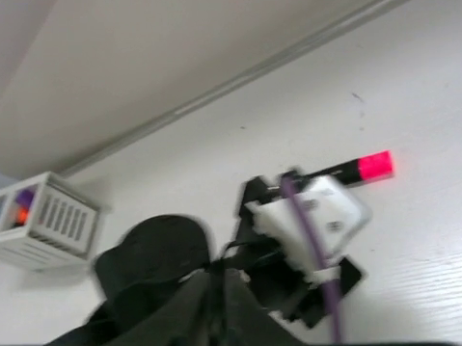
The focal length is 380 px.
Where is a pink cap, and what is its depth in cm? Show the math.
Position in the image: (375, 166)
Edge pixels: (359, 169), (392, 162)
Size in the image = sqrt((392 - 359)^2 + (169 - 162)^2) = 34 px
Real size ≈ 3.3 cm
Depth = focal length * real size / size in the image = 380 * 3.3 / 34 = 36.9 cm
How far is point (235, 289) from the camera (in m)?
0.118
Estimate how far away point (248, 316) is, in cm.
9.5
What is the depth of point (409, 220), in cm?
37.7
